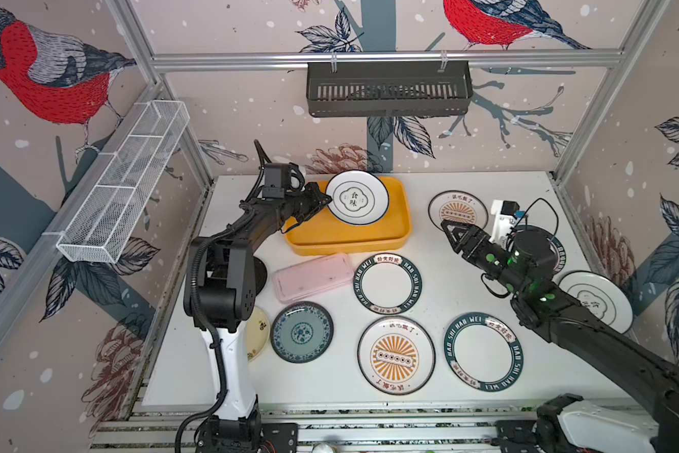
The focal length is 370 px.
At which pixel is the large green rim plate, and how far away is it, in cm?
(484, 351), 85.6 cm
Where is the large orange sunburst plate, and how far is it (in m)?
(396, 356), 0.852 m
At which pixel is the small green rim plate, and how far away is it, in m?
(386, 283), 0.974 m
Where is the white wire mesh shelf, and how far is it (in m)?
(98, 234), 0.703 m
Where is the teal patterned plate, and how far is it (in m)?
(301, 332), 0.893 m
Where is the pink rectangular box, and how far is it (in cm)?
(326, 273), 97.9 cm
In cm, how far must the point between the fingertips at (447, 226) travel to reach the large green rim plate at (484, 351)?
31.4
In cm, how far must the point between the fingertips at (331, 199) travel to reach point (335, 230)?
9.0
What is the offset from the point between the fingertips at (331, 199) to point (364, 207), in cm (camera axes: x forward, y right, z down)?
0.6, 9.0, 2.2
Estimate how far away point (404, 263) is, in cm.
100.4
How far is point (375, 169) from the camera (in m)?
1.254
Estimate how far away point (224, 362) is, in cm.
59.3
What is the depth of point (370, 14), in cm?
89.7
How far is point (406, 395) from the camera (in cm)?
79.2
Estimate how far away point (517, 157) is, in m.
1.216
